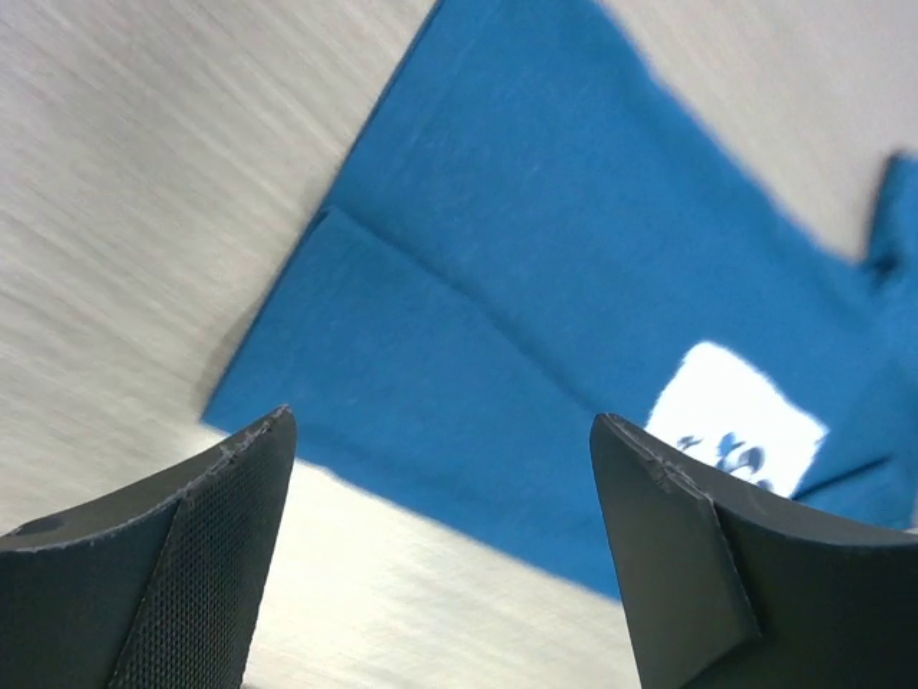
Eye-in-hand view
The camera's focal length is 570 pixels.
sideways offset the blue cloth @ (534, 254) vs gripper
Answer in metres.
Right: 0.049 metres.
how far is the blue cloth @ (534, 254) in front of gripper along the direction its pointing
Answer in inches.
Around 7.0 inches.
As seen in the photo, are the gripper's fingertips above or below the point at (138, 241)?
Below.
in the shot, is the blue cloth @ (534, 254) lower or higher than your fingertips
Higher.
